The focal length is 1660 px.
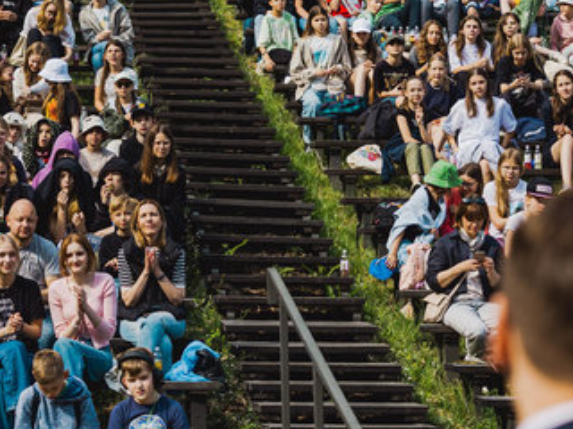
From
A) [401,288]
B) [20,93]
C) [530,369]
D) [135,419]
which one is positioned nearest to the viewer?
[530,369]

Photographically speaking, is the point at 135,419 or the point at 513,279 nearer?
the point at 513,279

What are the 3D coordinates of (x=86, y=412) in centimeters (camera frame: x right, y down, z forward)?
(-112, 111, 941)

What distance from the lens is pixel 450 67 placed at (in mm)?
16447

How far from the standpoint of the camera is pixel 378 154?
14.6m

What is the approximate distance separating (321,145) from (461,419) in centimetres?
503

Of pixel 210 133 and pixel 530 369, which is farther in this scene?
pixel 210 133

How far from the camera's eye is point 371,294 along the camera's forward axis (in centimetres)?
1272

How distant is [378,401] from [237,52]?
840 cm

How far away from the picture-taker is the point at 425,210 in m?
12.5

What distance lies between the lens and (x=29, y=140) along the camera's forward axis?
13.9 m

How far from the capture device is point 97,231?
12540mm

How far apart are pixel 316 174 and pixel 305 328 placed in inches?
300

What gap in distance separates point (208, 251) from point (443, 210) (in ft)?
6.62

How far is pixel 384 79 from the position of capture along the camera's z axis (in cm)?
1595

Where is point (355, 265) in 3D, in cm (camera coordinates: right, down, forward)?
(56, 41, 1337)

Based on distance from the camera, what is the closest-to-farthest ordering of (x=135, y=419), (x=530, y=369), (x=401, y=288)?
(x=530, y=369) → (x=135, y=419) → (x=401, y=288)

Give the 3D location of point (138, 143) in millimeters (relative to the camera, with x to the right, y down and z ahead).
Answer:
(-1195, -573, 13560)

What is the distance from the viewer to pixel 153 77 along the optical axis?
17415mm

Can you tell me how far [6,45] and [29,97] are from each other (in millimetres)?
2730

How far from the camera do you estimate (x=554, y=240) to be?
5.43 ft

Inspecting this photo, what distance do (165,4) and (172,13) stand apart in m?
0.44

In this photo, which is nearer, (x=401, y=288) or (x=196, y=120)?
(x=401, y=288)
